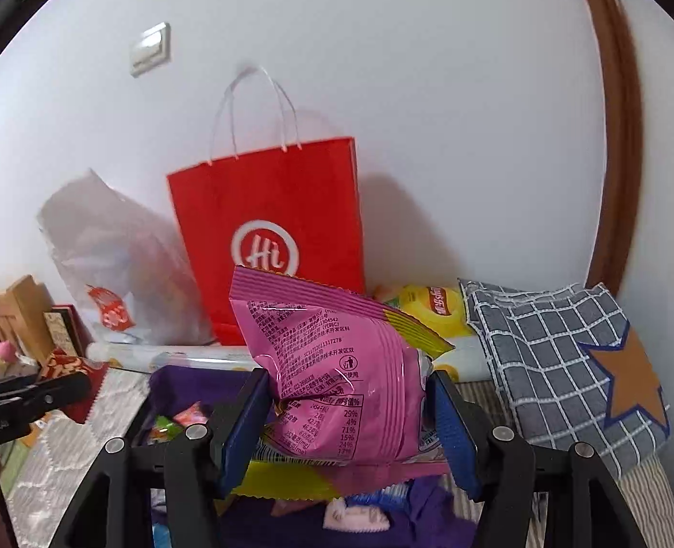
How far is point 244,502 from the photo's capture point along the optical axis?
0.207 m

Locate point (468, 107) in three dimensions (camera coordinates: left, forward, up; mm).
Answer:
(-186, 350, 246)

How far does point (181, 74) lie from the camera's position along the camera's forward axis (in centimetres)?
35.0

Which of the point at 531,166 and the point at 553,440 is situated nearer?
the point at 553,440

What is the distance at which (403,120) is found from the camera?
0.372 metres

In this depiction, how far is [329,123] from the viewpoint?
1.256 feet

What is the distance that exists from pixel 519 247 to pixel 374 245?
25.0 centimetres

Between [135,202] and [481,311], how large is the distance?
1.925 ft

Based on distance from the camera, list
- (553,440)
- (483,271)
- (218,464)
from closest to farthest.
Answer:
(218,464)
(553,440)
(483,271)

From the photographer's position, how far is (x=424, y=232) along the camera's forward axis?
44.0 cm

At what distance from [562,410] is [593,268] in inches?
13.96

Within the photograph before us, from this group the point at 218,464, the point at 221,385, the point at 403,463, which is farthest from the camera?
the point at 221,385

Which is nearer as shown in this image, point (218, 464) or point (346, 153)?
point (218, 464)

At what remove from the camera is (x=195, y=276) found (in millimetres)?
370

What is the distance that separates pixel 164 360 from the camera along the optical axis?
349mm

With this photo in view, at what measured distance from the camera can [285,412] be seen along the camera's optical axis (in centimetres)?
9.7

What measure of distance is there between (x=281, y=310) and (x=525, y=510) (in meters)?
0.102

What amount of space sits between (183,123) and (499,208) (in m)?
0.520

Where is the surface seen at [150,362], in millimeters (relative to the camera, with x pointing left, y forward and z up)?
(274, 355, -121)

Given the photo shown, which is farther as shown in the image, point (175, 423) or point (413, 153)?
point (413, 153)

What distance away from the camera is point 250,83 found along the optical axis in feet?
1.181

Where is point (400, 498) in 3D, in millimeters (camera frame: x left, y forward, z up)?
(-51, 188, -183)

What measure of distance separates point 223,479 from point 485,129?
1.550 ft
